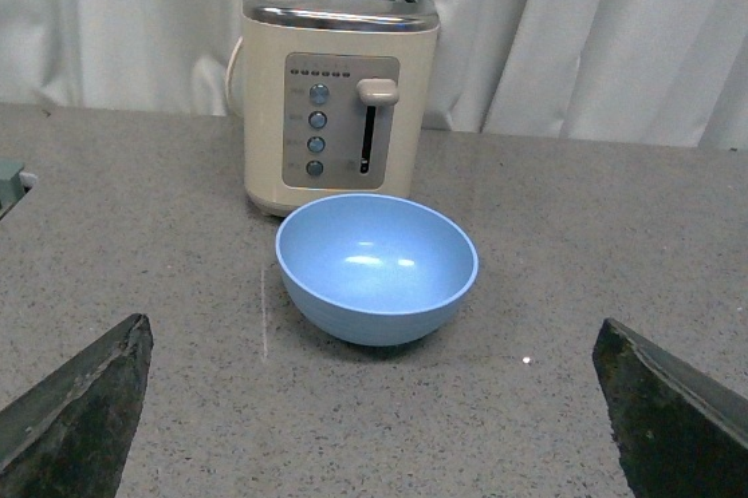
(1) From fingertips to the blue bowl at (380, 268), what's the distance? Answer in centimeters.
Solution: 32.3 centimetres.
(2) How much further along its pointing direction must the tool tip go to reach the level of the toaster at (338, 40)? Answer in centimeters.
Solution: 33.1 centimetres.
